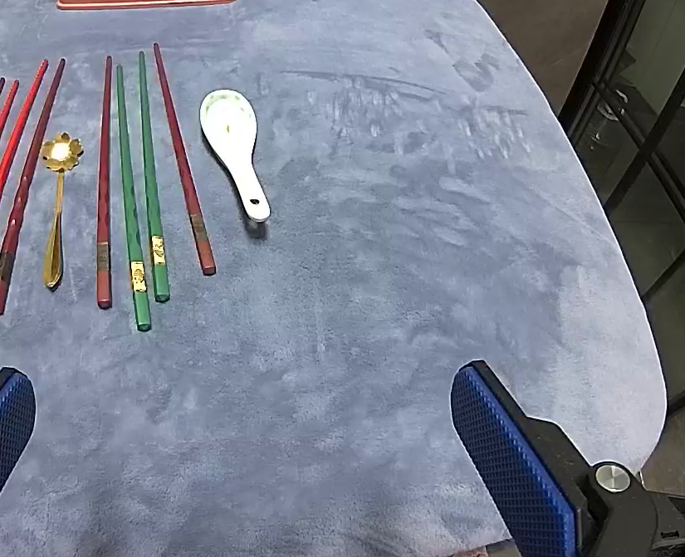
the surface at [596, 474] to the surface at [677, 272] dist - 43 in
measured depth of the surface at [570, 297] - 12 in
the surface at [419, 100] to the surface at [44, 511] dist - 15 in
the surface at [677, 272] distance from lens - 37 in
the surface at [419, 100] depth estimate - 16 in
estimated depth of the surface at [407, 52] - 17 in
